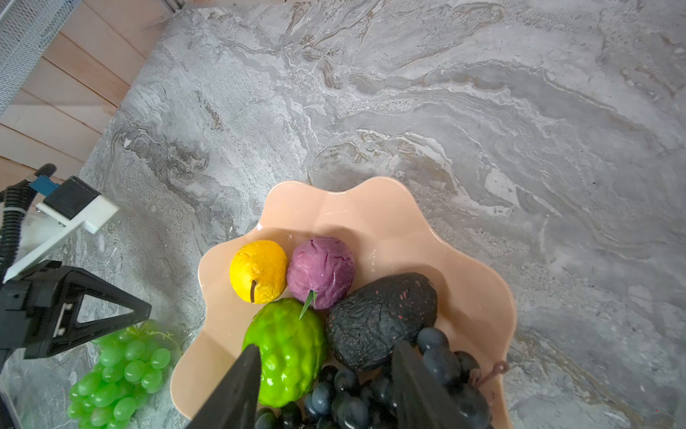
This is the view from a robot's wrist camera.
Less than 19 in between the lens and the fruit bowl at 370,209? yes
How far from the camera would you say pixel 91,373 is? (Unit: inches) roughly 9.4 in
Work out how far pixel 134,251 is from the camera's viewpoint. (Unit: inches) roughly 13.8 in
